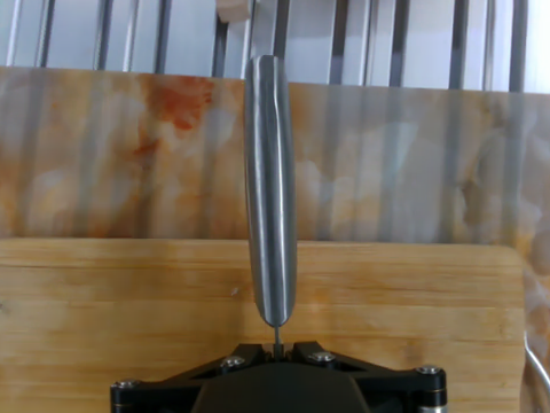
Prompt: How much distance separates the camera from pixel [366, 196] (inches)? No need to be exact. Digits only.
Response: 14

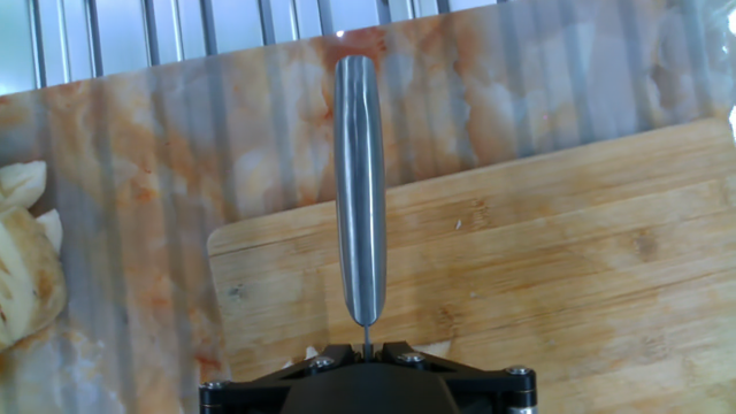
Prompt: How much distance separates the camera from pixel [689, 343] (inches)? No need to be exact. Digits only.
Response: 13

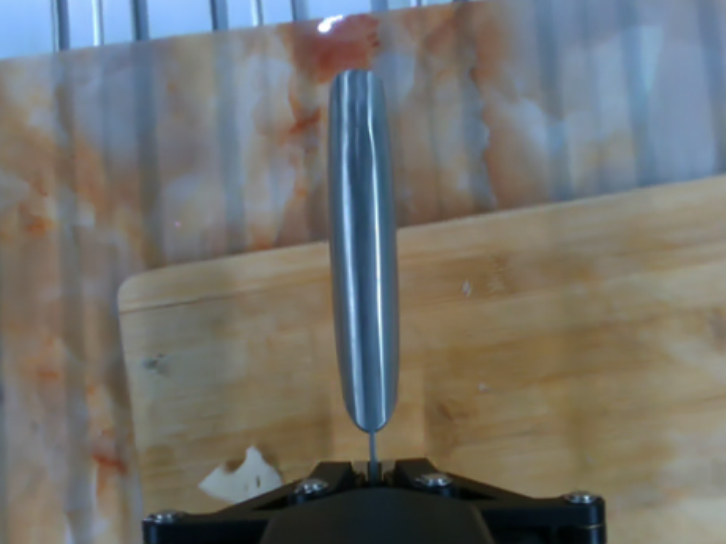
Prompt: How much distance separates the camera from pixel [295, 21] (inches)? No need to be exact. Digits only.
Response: 14

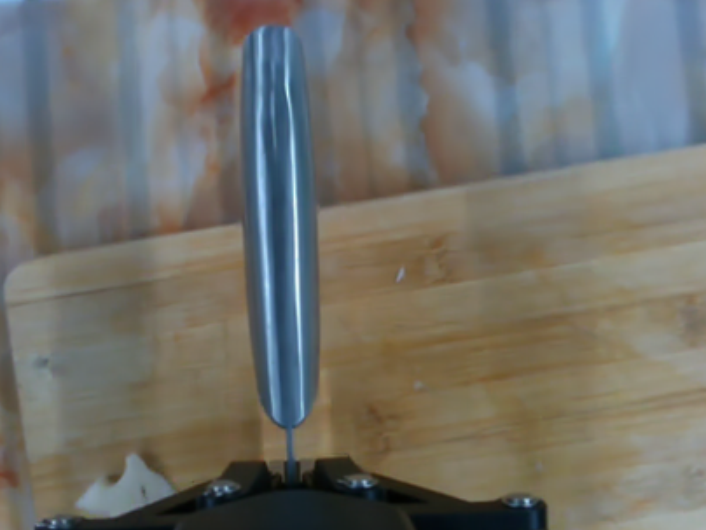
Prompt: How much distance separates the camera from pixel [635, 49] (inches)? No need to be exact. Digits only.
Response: 14

